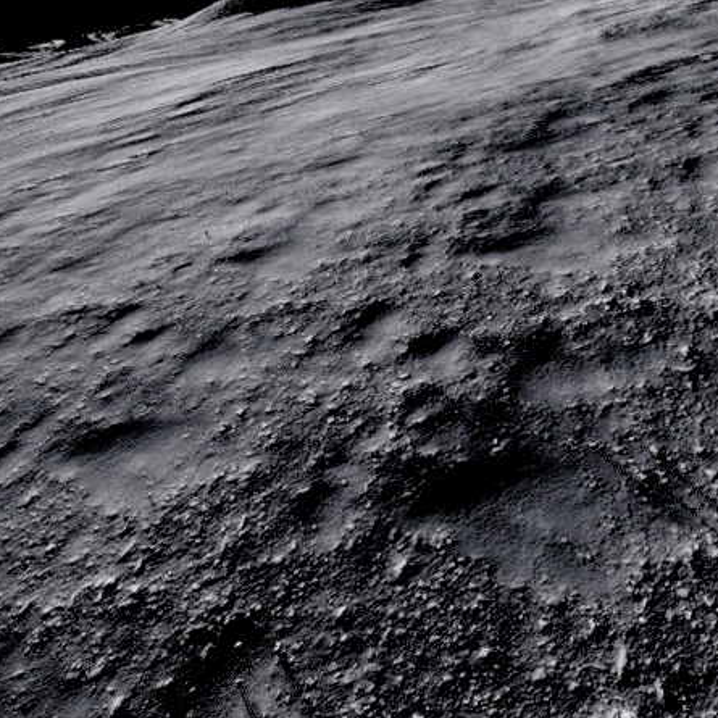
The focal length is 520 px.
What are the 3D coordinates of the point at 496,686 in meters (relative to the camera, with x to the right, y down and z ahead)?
(0.91, 2.19, 3.39)

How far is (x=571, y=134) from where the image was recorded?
1033 cm

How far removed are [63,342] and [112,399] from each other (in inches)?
81.0

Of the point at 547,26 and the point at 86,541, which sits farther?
the point at 547,26

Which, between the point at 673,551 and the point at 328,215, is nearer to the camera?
the point at 673,551

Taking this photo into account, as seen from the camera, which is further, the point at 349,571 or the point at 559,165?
the point at 559,165

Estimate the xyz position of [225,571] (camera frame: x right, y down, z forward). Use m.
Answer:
(-1.15, 1.83, 4.35)

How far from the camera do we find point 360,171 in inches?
434

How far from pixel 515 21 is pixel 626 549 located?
3080cm

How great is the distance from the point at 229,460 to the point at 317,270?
143 inches

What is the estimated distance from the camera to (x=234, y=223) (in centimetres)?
1015

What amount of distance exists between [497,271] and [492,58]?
619 inches

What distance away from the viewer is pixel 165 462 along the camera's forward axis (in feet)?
17.9

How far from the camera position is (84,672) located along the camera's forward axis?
13.0ft

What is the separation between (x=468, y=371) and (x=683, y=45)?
14.7m

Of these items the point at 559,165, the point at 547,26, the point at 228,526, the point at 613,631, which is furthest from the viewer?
the point at 547,26

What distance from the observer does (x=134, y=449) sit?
18.8 ft

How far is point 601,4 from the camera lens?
89.6 feet

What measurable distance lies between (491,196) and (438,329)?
12.3ft

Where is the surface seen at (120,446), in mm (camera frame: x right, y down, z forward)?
(-2710, 995, 5805)

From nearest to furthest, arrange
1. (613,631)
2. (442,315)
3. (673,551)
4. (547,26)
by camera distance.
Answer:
(613,631)
(673,551)
(442,315)
(547,26)

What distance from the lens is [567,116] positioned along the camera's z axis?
1127 cm

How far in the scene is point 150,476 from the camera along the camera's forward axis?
5349mm
